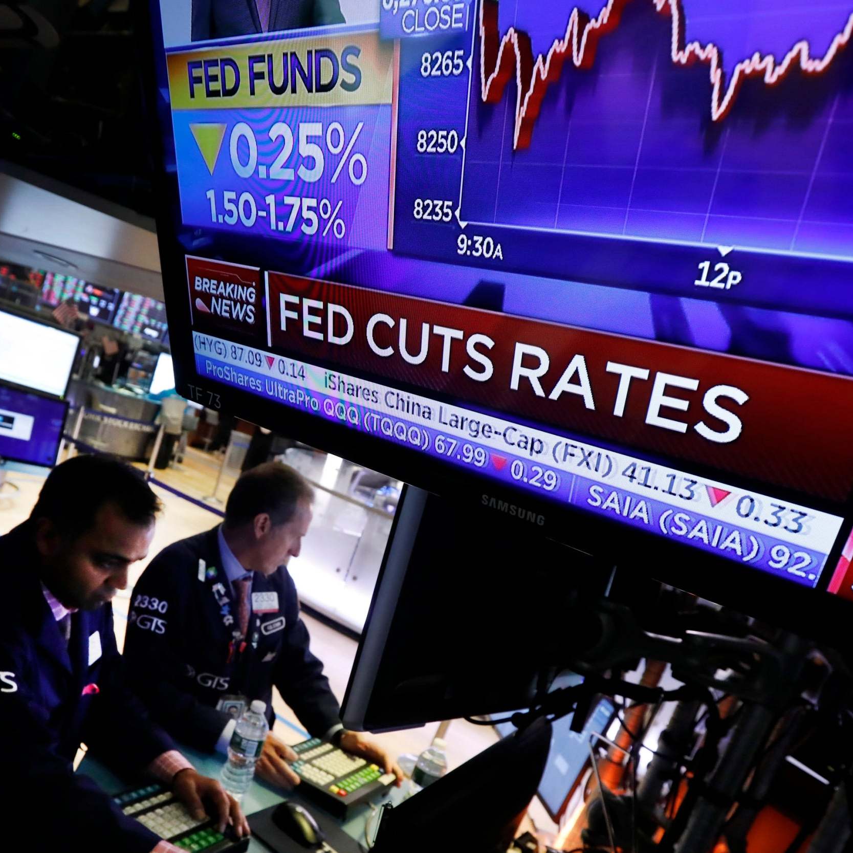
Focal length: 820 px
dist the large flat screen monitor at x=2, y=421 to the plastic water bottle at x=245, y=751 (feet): 7
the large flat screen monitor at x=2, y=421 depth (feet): 10
